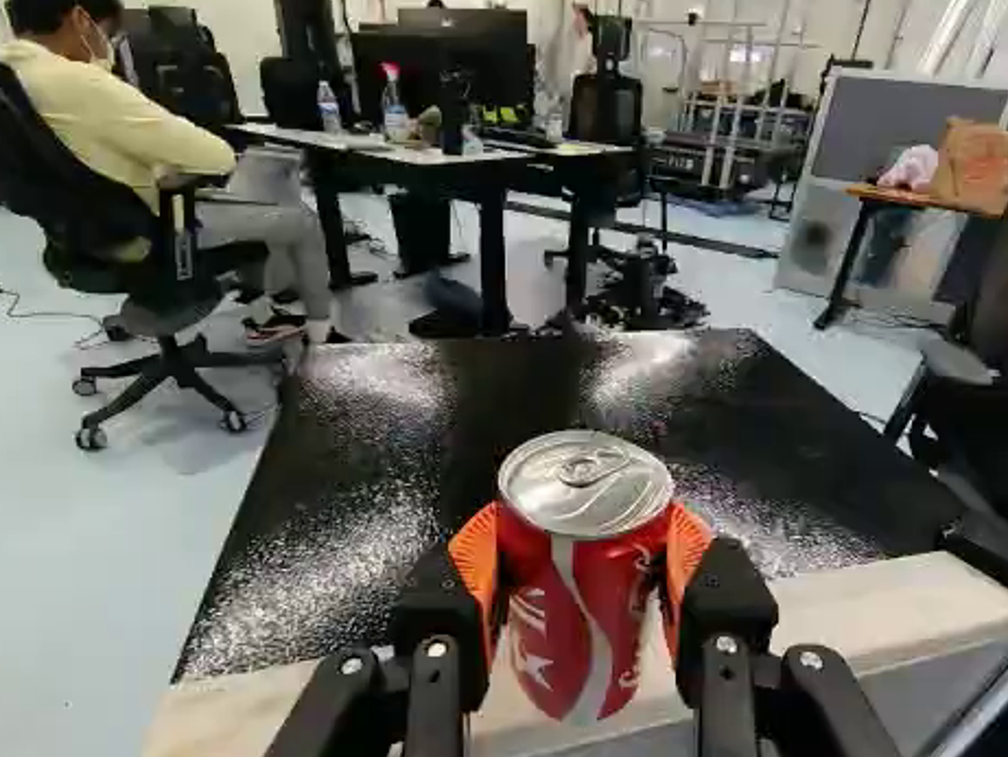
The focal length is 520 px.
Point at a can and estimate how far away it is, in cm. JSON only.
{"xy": [584, 497], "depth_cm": 16.5}
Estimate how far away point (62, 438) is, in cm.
158.6
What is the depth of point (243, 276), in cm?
176.2
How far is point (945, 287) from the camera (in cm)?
295.1
